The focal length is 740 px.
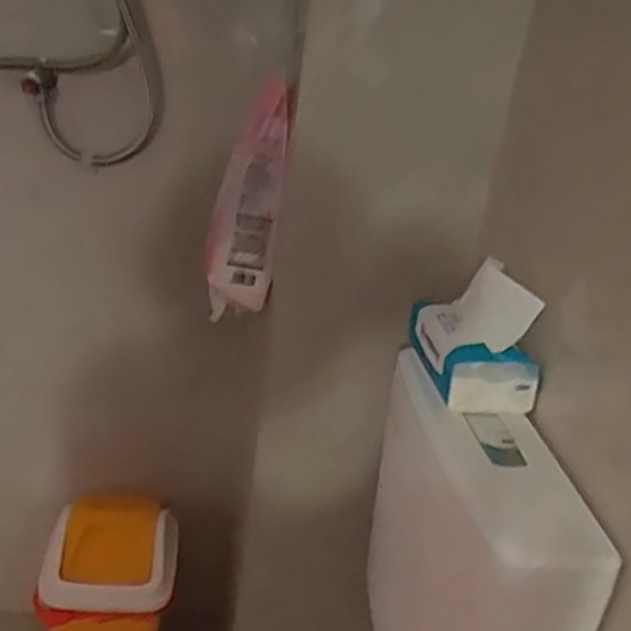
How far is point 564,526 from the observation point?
1.911 ft

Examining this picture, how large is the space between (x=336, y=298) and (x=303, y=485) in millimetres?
323

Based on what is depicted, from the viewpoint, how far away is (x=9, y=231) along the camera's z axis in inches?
50.30

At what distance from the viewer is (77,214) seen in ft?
4.037

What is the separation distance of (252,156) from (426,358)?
1.095 ft

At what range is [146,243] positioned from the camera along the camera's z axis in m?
1.330

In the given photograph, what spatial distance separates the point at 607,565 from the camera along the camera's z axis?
58.7 centimetres

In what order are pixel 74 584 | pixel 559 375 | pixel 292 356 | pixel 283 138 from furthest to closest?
pixel 74 584 → pixel 292 356 → pixel 283 138 → pixel 559 375

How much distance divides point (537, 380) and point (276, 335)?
0.371 meters

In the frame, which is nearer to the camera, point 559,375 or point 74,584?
point 559,375

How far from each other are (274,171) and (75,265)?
59.9cm

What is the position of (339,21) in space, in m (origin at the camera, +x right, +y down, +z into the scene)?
(0.030, -0.364, 0.909)

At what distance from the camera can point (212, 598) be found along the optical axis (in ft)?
4.366

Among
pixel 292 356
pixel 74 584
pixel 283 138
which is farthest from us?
pixel 74 584

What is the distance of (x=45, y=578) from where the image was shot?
46.91 inches

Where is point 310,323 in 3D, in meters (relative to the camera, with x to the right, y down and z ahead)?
(-0.007, 0.010, 1.005)

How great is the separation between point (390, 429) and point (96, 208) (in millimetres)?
647

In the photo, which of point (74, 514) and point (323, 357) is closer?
point (323, 357)

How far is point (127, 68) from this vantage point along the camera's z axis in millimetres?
1056

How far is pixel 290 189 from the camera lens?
944mm

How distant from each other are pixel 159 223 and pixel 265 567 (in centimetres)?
62.0

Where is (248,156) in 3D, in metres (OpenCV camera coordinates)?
(-0.085, -0.201, 0.928)
